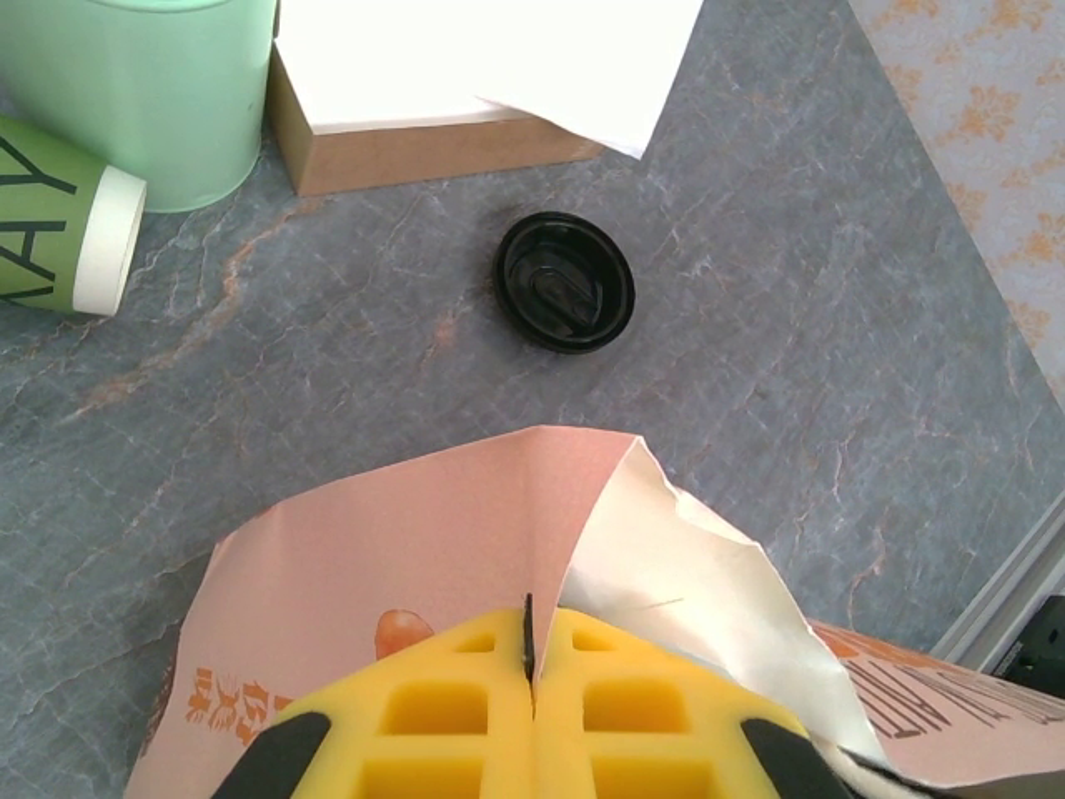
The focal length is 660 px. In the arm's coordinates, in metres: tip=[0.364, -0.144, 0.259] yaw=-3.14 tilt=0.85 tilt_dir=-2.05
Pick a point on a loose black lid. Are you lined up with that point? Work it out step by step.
Loose black lid: at (564, 280)
Going straight down, the gripper lands at: (292, 607)
Gap right in the picture: about 0.143 m
Gap up in the picture: about 0.193 m
Picture right, in the arm's axes = (cos(yaw), sin(yaw)) = (cos(-3.14), sin(-3.14)) = (-1.000, -0.002)
Picture up, in the arm's axes = (-sin(yaw), cos(yaw)) = (0.002, -1.000)
Move = gap right * picture right + gap up * picture up = 0.143 * (-1.000, -0.002) + 0.193 * (0.002, -1.000) = (-0.143, -0.193) m
Target = tip + move = (0.364, -0.144) + (-0.143, -0.193) = (0.221, -0.337) m
Length of the move = sqrt((-0.143)^2 + (-0.193)^2) = 0.240 m
Lined up (within 0.02 m)? 0.240 >= 0.02, so no
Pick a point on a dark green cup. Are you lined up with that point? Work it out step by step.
Dark green cup: at (59, 217)
Going straight down, the gripper lands at: (292, 607)
Gap right in the picture: about -0.106 m
Gap up in the picture: about 0.141 m
Picture right, in the arm's axes = (cos(yaw), sin(yaw)) = (cos(-3.14), sin(-3.14)) = (-1.000, -0.002)
Picture up, in the arm's axes = (-sin(yaw), cos(yaw)) = (0.002, -1.000)
Move = gap right * picture right + gap up * picture up = -0.106 * (-1.000, -0.002) + 0.141 * (0.002, -1.000) = (0.106, -0.141) m
Target = tip + move = (0.364, -0.144) + (0.106, -0.141) = (0.470, -0.285) m
Length of the move = sqrt(0.106^2 + (-0.141)^2) = 0.176 m
Lined up (within 0.02 m)? 0.176 >= 0.02, so no
